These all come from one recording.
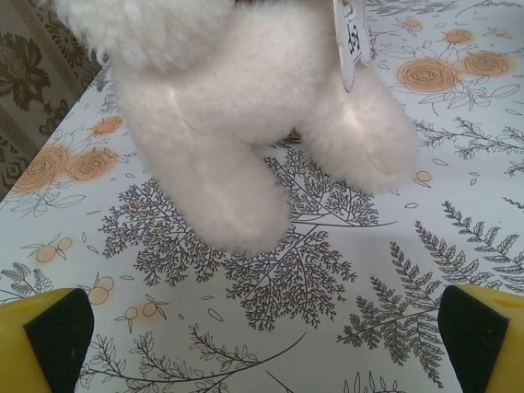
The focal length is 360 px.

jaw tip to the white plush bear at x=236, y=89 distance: 7.9 centimetres
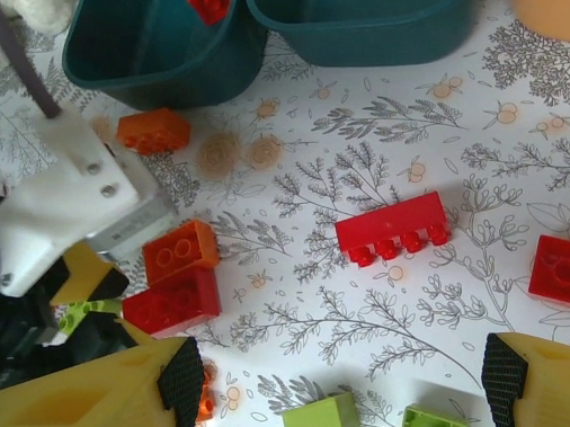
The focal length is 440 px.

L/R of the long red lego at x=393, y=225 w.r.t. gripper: Right
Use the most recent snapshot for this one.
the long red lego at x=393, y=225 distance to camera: 25.2 centimetres
